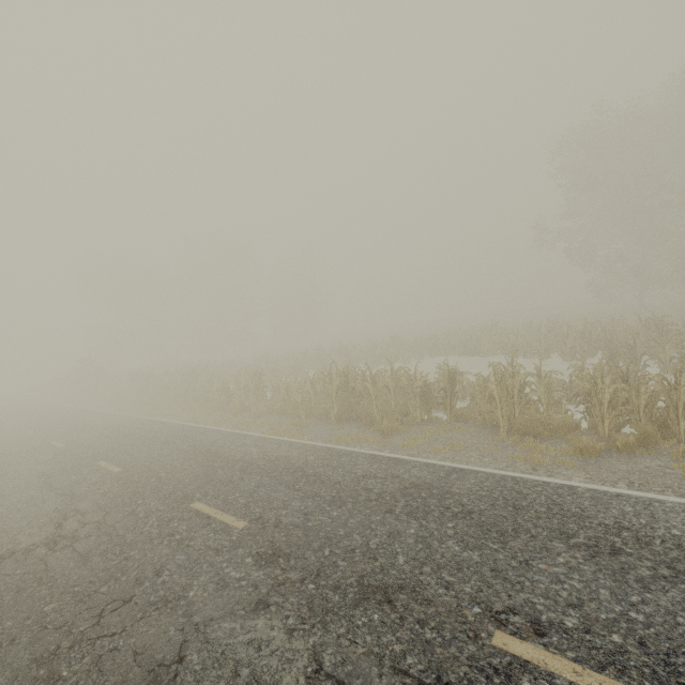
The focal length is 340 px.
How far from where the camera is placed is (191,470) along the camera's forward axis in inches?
349

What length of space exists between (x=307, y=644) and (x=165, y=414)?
16.4 m

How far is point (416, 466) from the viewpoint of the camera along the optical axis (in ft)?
24.3

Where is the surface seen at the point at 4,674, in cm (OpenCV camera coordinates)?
(-379, 373, 385)

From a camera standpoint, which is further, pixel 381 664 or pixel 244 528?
pixel 244 528

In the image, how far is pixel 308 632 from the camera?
372 cm

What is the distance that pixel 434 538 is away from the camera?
4898mm

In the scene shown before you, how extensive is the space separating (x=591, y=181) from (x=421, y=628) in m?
33.0

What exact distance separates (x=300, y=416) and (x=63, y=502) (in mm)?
7343

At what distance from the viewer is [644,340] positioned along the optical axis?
14.8m

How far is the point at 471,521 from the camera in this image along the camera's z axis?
518 cm

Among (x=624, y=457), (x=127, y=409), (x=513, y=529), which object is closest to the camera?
(x=513, y=529)

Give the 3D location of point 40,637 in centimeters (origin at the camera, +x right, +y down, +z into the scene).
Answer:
(-377, 368, 427)

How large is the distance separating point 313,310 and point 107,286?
28376 mm

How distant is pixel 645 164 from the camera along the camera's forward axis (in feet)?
81.0

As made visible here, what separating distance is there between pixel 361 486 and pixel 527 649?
3.83m

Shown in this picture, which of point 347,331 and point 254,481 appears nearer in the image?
point 254,481

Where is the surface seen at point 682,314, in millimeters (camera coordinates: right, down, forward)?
(23719, -1980, 23906)

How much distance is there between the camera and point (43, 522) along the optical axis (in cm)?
725

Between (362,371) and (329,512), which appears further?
(362,371)

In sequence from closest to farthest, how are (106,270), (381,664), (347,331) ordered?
(381,664)
(106,270)
(347,331)
